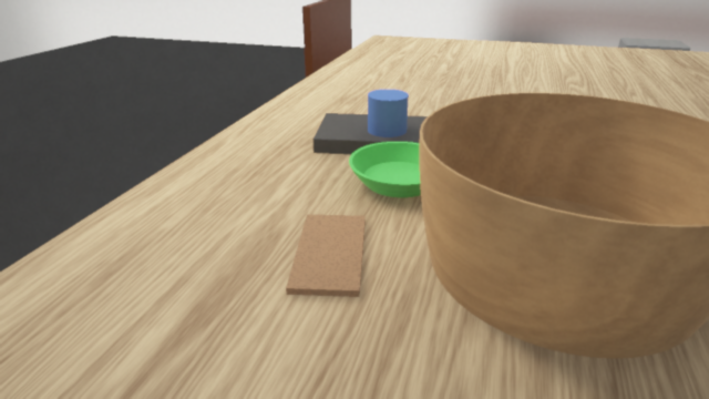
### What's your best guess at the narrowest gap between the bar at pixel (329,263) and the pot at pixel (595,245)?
34 mm

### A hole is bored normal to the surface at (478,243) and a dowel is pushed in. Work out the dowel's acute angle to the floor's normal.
84°

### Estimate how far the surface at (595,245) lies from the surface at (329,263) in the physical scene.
124 mm

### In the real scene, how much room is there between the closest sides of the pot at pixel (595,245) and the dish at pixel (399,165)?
16 mm

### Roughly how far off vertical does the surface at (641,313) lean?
9°

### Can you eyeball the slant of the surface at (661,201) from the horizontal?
79°

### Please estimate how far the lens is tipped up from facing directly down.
61°

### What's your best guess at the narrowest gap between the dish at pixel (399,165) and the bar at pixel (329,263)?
26 mm

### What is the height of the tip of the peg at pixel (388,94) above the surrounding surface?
29 mm

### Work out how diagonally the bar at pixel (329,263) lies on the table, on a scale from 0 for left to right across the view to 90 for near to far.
87°

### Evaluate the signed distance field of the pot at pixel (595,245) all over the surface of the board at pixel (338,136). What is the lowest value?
73 mm

